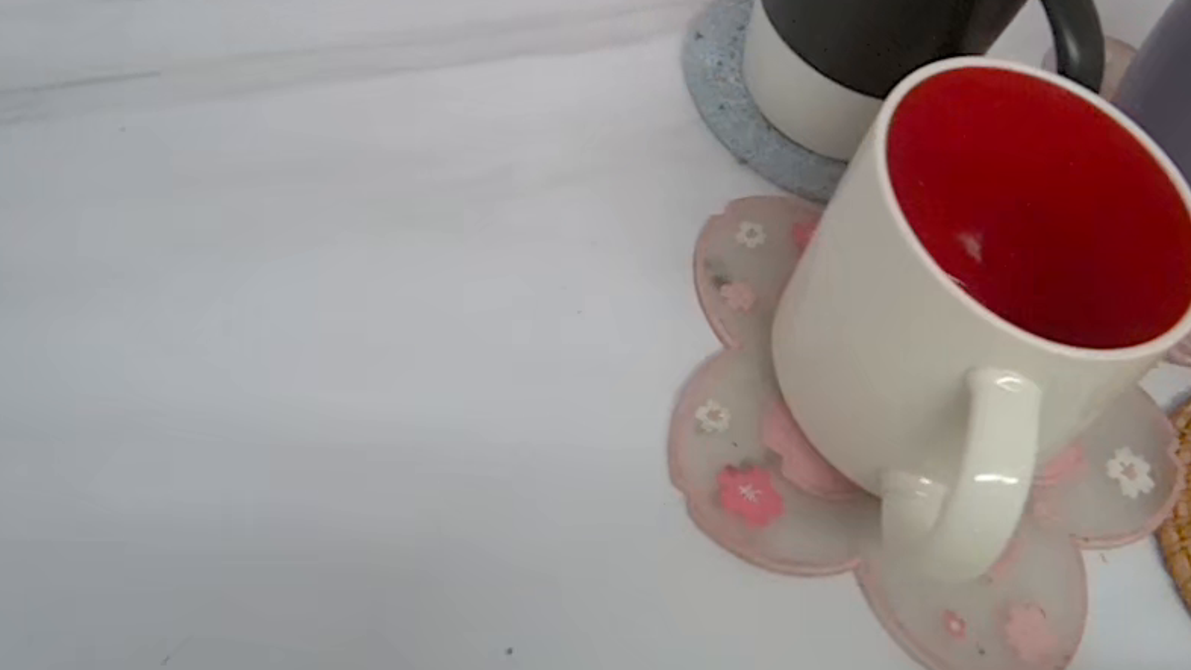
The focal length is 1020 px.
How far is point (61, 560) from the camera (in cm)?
22.7
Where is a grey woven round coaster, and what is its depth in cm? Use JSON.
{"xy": [784, 164], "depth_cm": 33.9}
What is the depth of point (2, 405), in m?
0.242
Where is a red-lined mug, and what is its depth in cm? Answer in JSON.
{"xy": [1006, 234], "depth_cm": 28.3}
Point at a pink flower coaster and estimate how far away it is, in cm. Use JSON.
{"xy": [996, 631], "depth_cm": 26.5}
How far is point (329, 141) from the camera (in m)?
0.307
